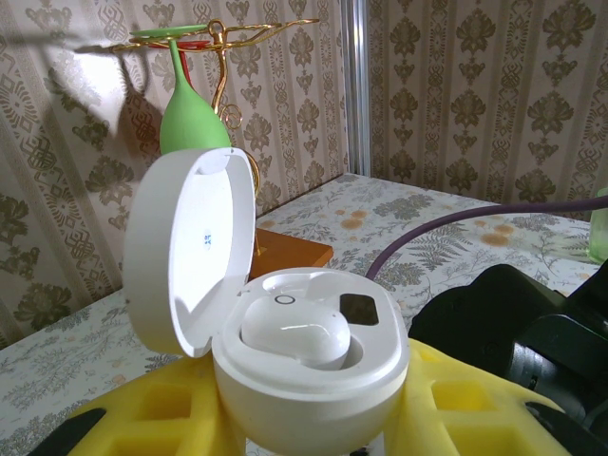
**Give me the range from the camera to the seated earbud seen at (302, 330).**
2.8 inches

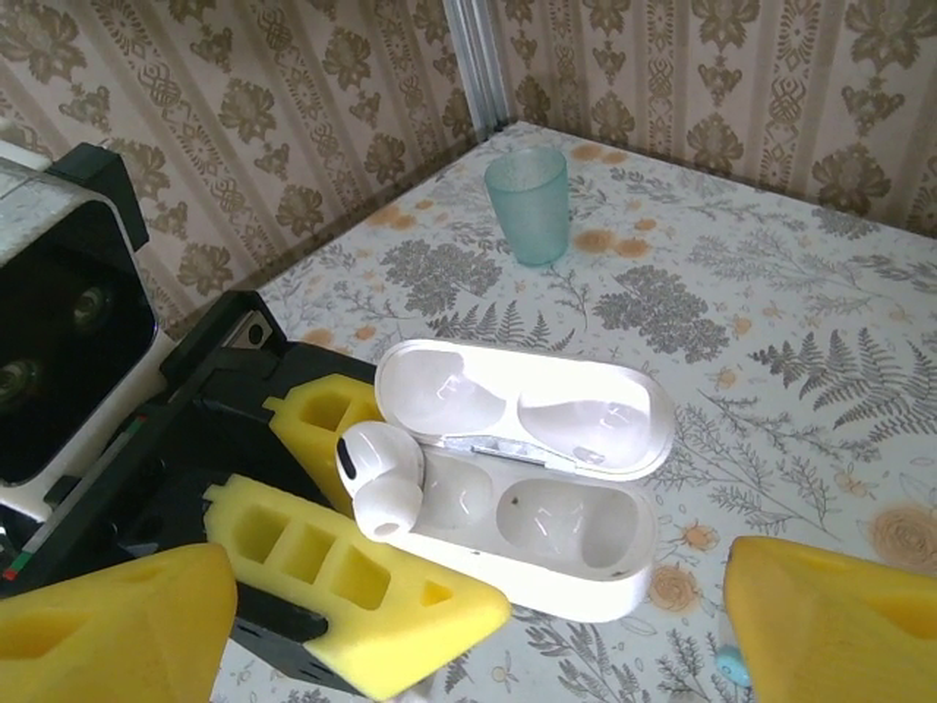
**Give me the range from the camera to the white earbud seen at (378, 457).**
4.3 inches

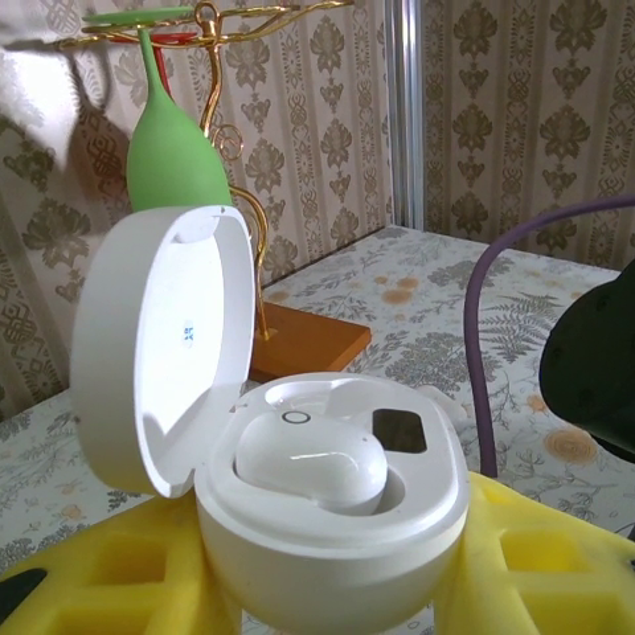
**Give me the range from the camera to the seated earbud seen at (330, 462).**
2.6 inches

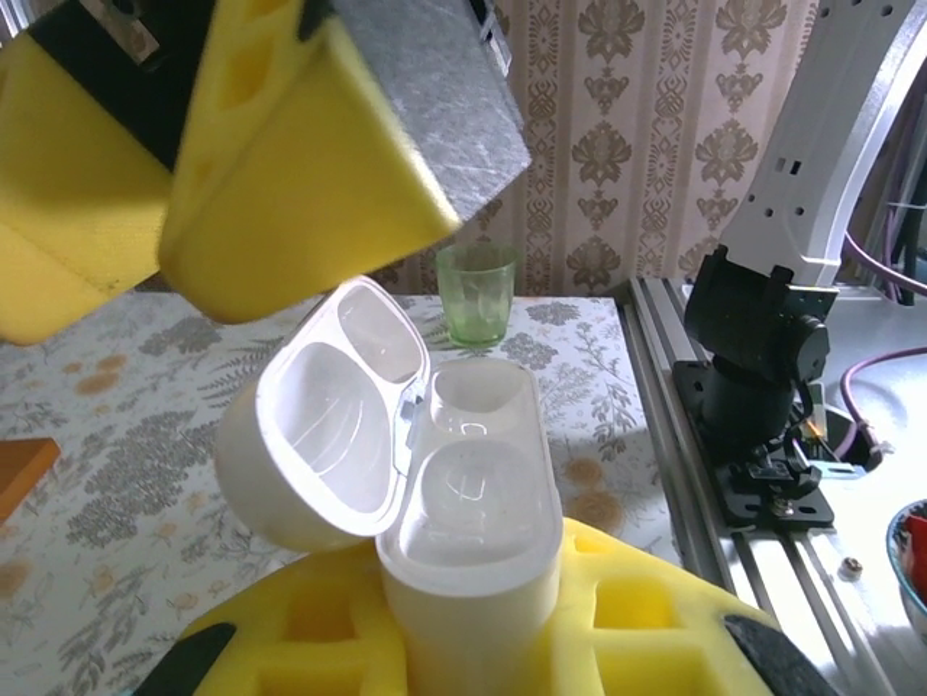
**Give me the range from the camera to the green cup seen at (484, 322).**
22.8 inches

